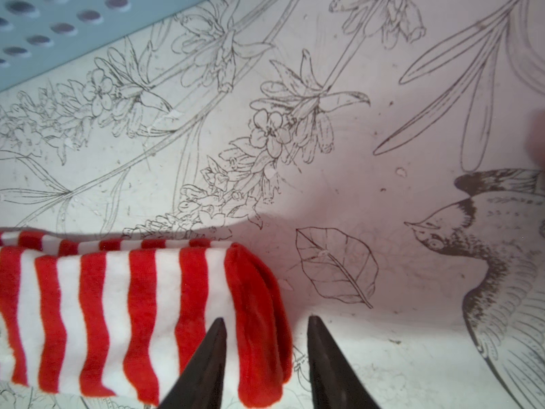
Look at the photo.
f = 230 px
<question>Relative to the camera, is the spot at (x=484, y=110) farther off than the spot at (x=376, y=350)? (Y/N)</question>
<answer>N</answer>
<question>Estimate the distance between the camera and the spot at (x=204, y=152). [cm]</question>
<answer>12.1 centimeters</answer>
<question>Of the two, the spot at (x=54, y=368) and the spot at (x=208, y=156), which one is farther back?</question>
<answer>the spot at (x=54, y=368)</answer>
<question>How far does the camera sit from the spot at (x=302, y=79) (cm)?</question>
<answer>10.7 centimeters</answer>
<question>How far away from the viewer does the spot at (x=88, y=293) sit (cm)?</question>
<answer>13.1 centimeters</answer>
<question>dist the spot at (x=54, y=368) to the spot at (x=302, y=79) (cm)?</question>
<answer>21.7 centimeters</answer>
<question>Calculate the distance from the spot at (x=88, y=293) to the spot at (x=208, y=156). [cm]</question>
<answer>10.2 centimeters</answer>
